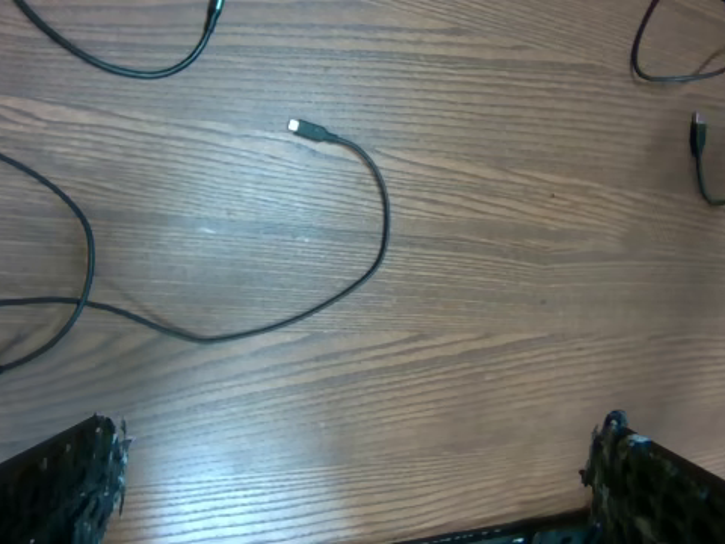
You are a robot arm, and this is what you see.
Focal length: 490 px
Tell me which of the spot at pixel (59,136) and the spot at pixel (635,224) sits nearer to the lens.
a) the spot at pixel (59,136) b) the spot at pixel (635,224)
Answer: a
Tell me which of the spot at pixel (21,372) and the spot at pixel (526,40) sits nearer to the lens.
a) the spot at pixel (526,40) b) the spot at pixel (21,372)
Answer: b
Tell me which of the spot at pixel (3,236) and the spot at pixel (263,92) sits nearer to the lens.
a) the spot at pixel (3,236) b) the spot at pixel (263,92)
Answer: a
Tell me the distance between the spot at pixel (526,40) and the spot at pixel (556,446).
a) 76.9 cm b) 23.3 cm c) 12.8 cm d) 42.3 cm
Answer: d
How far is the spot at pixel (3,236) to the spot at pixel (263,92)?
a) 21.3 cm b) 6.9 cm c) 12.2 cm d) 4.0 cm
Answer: a
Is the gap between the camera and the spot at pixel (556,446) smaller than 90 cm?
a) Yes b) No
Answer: a
